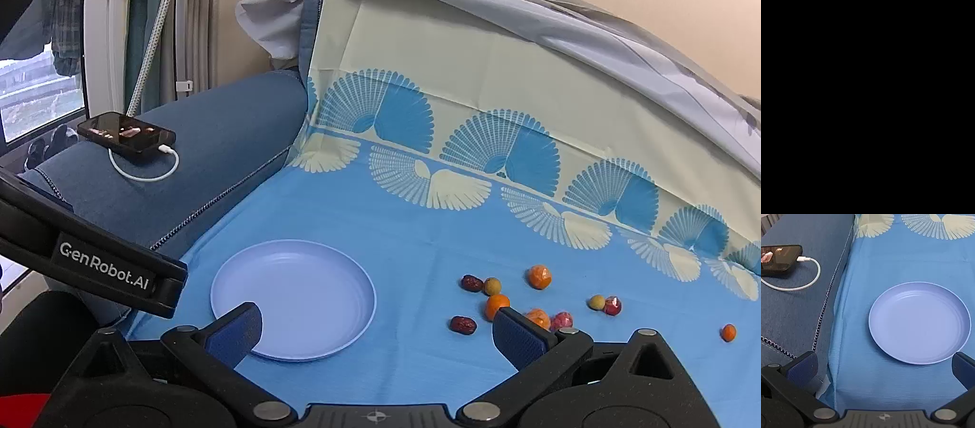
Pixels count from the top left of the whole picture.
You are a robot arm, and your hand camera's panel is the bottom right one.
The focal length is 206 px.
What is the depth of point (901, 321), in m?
0.415
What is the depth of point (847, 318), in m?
0.426
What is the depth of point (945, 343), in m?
0.374
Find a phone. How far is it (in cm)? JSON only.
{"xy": [763, 259], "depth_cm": 31.6}
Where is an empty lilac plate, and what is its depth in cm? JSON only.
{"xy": [889, 323], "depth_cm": 41.2}
